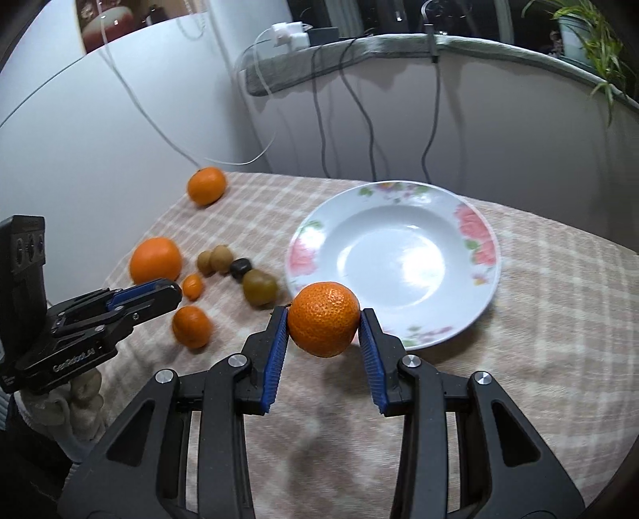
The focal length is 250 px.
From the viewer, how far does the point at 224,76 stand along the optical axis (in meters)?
0.439

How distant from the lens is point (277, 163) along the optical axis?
0.628m

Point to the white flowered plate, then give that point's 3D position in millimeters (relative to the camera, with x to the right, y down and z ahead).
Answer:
(485, 255), at (131, 3, 166)

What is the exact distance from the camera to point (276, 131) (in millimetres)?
546

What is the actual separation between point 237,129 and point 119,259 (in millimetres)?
407

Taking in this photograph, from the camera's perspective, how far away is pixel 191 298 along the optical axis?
0.791 ft

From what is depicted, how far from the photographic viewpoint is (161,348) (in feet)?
0.676

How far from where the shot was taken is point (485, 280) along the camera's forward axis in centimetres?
15.1

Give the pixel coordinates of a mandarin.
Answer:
[323, 318]

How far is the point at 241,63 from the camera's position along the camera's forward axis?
0.449m

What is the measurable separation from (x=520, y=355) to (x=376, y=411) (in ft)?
0.383

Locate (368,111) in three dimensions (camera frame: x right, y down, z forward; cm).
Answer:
(8.8, -26.6, 40.3)

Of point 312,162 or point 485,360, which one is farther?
point 312,162

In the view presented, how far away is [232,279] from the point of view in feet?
0.837

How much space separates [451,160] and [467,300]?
0.343 metres

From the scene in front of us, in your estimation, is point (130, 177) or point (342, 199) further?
point (130, 177)

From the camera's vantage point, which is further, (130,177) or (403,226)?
(130,177)

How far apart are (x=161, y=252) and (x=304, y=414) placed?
9.31 inches

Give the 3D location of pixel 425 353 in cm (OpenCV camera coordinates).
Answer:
(7.5, 7.3, 15.5)
